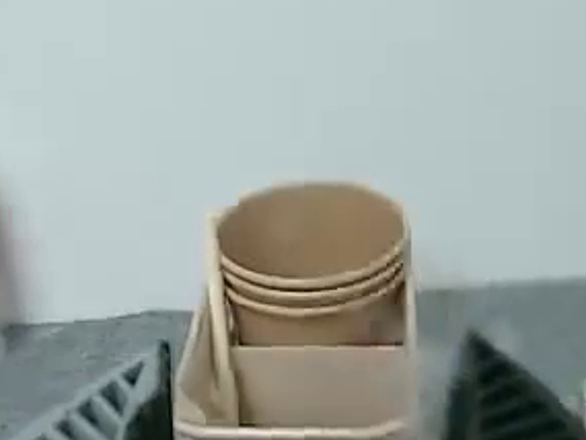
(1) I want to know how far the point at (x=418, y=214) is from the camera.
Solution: Around 58.9 cm.
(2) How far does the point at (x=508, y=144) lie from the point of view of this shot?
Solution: It's about 57.0 cm away.
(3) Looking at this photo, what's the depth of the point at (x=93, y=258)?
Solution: About 59.1 cm.
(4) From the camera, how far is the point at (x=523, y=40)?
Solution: The point at (x=523, y=40) sits about 54.2 cm away.
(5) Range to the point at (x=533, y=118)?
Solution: Maybe 56.3 cm.
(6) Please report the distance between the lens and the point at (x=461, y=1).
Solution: 53.1 cm from the camera.
